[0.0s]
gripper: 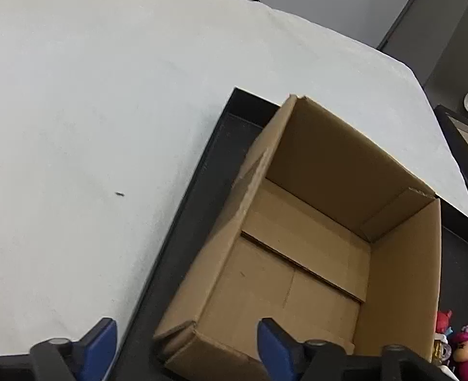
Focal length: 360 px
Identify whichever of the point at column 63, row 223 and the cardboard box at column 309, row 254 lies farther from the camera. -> The cardboard box at column 309, row 254.
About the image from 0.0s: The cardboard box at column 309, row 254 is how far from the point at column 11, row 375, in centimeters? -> 25.2 centimetres.
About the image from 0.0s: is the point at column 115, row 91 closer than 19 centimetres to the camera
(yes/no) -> No.
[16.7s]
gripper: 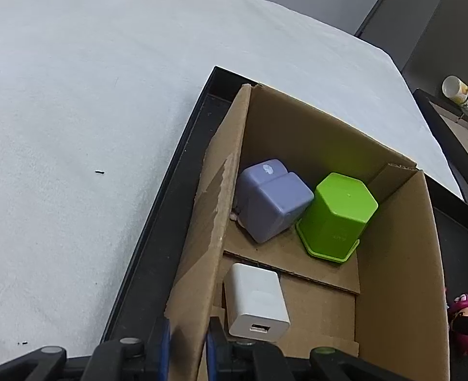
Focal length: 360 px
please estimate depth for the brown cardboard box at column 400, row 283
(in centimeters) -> 22.1 centimetres.
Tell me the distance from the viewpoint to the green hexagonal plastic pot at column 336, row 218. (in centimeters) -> 22.6 centimetres.
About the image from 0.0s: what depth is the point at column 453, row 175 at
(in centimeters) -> 49.0 centimetres.
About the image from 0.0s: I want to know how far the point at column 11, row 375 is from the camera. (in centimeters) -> 7.2 centimetres.
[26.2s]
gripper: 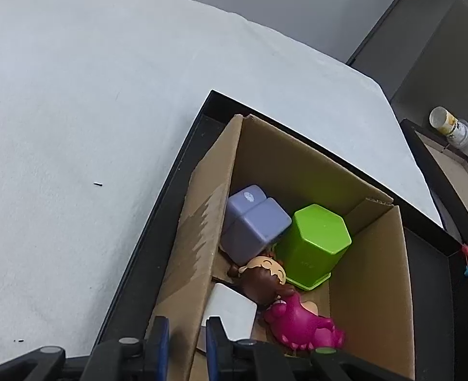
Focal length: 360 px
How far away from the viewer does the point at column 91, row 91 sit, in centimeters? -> 32.9 centimetres.
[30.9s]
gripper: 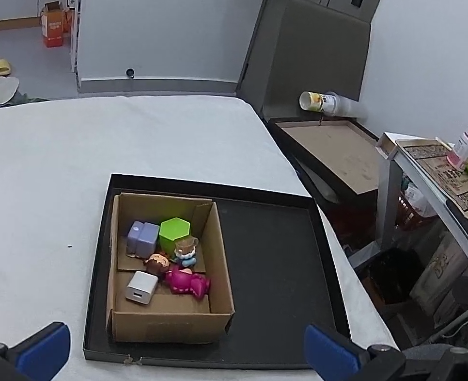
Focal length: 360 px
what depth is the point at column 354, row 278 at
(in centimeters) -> 62.4 centimetres.
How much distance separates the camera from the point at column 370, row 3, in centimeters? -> 111.2 centimetres.
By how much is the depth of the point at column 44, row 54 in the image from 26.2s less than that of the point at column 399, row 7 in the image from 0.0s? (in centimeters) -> 103.2 centimetres.
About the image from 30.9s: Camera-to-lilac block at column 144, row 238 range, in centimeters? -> 49.8 centimetres.
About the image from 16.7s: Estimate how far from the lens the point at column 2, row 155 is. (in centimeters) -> 22.9 centimetres.
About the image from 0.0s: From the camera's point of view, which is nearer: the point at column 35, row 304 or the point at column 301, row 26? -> The point at column 35, row 304.
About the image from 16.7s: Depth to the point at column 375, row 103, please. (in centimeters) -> 50.5 centimetres.
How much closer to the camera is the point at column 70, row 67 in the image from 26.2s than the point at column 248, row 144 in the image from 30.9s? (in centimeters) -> 50.9 centimetres.
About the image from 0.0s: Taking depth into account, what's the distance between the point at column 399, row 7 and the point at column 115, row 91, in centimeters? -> 154.8 centimetres.
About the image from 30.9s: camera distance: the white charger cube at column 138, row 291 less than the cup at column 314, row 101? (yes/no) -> Yes.
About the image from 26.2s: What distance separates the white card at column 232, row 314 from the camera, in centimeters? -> 21.2 centimetres.
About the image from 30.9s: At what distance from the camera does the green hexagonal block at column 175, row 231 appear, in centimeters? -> 51.0 centimetres.
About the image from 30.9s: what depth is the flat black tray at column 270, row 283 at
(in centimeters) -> 56.2 centimetres.
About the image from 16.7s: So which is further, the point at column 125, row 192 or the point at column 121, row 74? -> The point at column 121, row 74.
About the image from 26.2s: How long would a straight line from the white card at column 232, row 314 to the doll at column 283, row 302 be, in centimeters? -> 4.6 centimetres.
